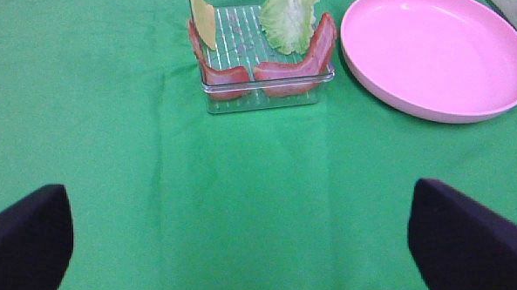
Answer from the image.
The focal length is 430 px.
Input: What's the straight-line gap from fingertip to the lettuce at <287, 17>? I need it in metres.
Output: About 0.397 metres straight-line.
